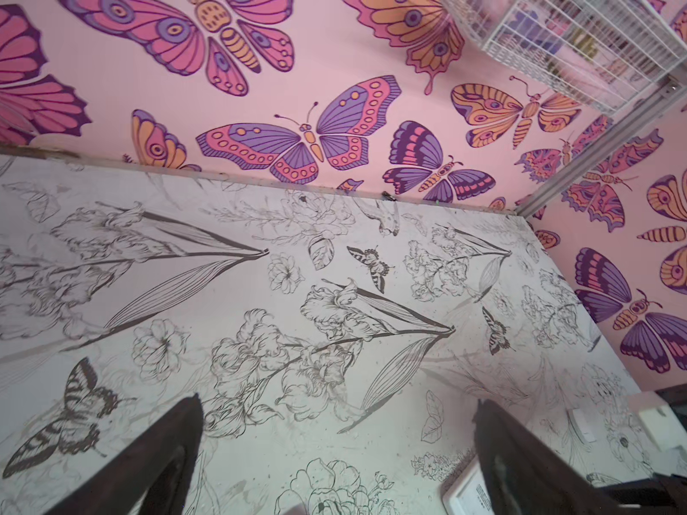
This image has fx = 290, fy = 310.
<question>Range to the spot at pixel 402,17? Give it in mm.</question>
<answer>Around 393 mm.</answer>
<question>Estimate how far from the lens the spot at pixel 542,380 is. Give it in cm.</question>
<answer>It's about 53.6 cm away.</answer>
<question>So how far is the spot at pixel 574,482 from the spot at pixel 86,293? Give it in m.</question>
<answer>My estimate is 0.416 m.</answer>
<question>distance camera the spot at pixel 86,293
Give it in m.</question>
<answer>It's about 0.313 m away.</answer>
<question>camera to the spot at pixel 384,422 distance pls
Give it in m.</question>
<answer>Estimated at 0.376 m.</answer>
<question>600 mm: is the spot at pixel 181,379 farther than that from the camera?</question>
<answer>no</answer>
